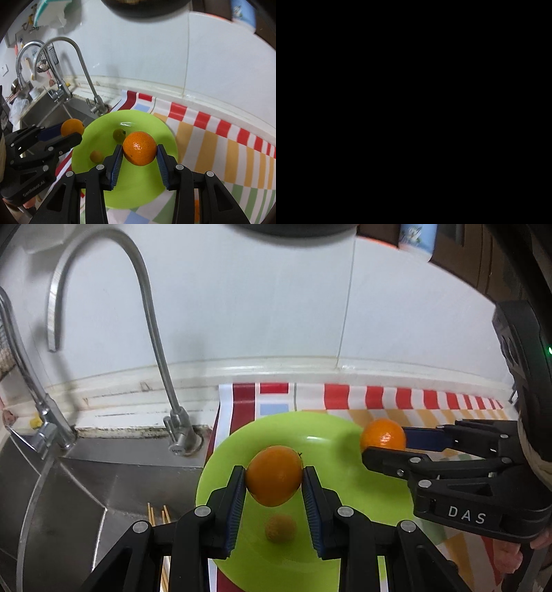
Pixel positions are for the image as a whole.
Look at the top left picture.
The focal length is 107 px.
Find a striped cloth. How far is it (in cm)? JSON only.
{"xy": [224, 137], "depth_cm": 19.6}
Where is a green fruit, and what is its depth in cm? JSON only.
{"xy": [118, 134], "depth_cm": 21.1}
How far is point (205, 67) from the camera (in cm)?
17.0
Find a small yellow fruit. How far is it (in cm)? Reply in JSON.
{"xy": [96, 156], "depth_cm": 18.4}
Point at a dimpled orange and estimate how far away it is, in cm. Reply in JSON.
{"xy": [139, 148], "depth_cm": 10.3}
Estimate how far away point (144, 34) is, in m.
0.180
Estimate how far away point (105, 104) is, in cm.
33.2
